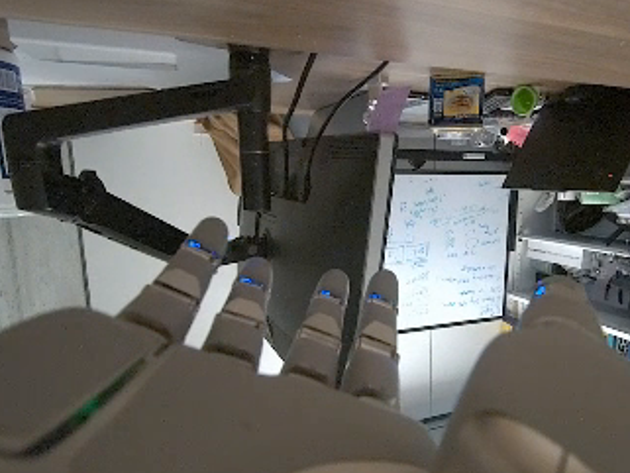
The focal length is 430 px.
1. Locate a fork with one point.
Not in this picture
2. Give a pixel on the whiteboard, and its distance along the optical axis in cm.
(444, 260), 226 cm
